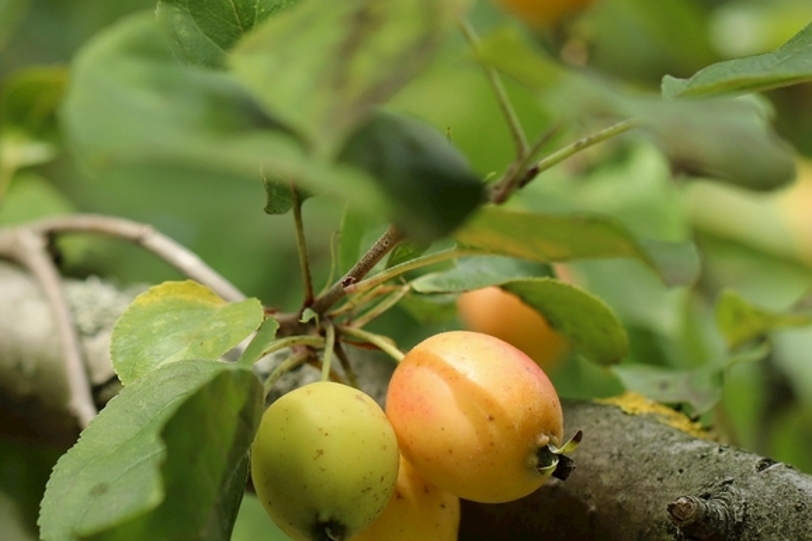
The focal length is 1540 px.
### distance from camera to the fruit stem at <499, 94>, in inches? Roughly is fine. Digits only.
8

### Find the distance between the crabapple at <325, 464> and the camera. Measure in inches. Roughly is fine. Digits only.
8

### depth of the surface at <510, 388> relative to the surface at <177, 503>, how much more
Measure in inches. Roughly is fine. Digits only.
1

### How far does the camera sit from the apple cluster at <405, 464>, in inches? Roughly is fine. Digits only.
9

